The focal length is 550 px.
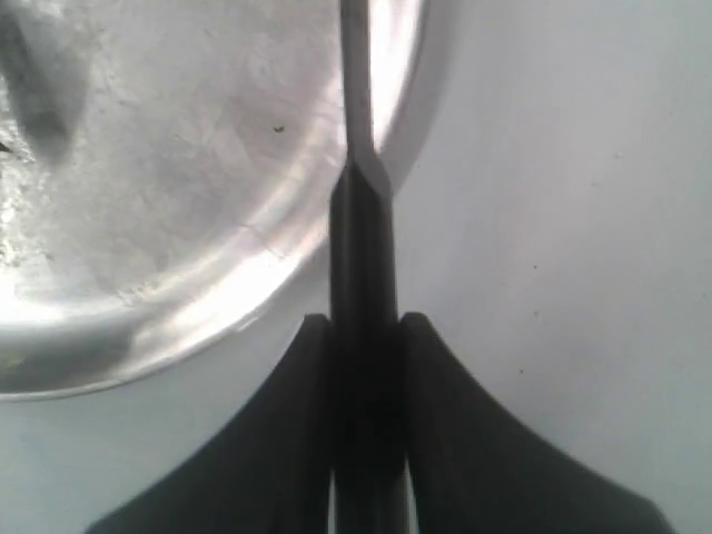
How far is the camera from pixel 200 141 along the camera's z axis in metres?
0.17

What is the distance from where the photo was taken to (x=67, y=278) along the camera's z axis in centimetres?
17.9

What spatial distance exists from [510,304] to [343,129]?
0.08 meters

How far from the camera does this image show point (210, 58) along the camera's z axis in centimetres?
17.2

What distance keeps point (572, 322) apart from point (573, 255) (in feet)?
0.07

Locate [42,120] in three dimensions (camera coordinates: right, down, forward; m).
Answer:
(-0.098, -0.038, 0.174)

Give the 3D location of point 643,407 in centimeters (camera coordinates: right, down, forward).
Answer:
(9.4, 5.4, 18.0)

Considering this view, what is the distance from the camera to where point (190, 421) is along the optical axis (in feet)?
0.61

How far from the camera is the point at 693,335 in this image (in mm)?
177

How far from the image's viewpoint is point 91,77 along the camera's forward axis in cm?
17.3

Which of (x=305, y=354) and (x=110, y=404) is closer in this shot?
(x=305, y=354)

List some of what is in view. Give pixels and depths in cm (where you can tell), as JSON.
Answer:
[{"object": "plate", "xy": [168, 167], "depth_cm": 17.5}, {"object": "knife", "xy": [364, 234]}]

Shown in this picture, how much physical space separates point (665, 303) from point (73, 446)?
7.90 inches

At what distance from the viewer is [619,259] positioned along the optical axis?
0.18 metres

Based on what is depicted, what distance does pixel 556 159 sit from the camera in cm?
17.4

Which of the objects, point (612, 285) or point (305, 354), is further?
point (612, 285)

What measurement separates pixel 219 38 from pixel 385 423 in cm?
12.7
